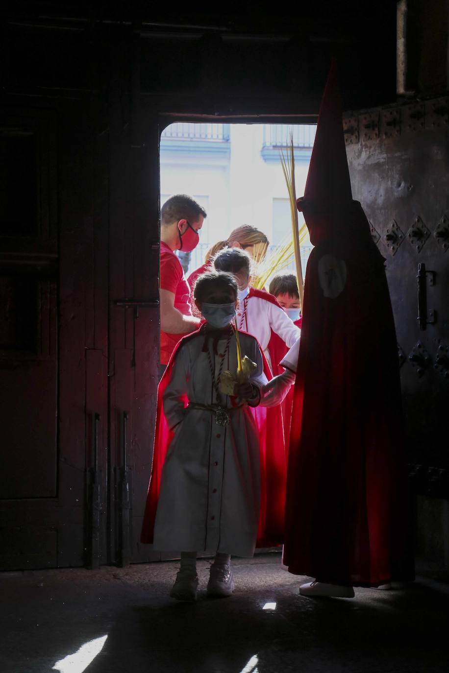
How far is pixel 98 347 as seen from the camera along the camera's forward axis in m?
4.64

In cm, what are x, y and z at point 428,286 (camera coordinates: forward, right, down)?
(439, 105, -26)

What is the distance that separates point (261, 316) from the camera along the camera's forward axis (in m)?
4.83

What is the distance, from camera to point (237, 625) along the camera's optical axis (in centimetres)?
354

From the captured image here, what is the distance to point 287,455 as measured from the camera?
429 cm

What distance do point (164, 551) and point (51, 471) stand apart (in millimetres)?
925

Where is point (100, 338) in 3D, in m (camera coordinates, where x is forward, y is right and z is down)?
(4.64, -0.67, 0.01)

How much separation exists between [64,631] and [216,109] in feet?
9.37

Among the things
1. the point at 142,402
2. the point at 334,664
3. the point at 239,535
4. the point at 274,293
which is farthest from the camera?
the point at 274,293

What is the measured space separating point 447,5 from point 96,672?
3.68 m

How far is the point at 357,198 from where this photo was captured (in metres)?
4.83

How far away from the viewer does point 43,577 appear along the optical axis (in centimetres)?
438

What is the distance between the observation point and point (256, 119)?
16.1 ft

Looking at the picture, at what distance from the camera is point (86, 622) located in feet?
11.8

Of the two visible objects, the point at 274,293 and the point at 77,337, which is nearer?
the point at 77,337

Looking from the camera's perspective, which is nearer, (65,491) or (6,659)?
(6,659)

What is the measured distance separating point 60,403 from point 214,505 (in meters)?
1.12

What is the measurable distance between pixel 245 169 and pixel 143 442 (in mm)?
11435

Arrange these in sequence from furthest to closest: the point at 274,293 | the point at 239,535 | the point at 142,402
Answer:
the point at 274,293 > the point at 142,402 > the point at 239,535

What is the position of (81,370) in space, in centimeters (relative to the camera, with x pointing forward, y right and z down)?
(461, -77, 18)

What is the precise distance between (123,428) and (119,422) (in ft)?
0.17

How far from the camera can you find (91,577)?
4.38m

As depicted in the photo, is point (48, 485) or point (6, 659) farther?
point (48, 485)
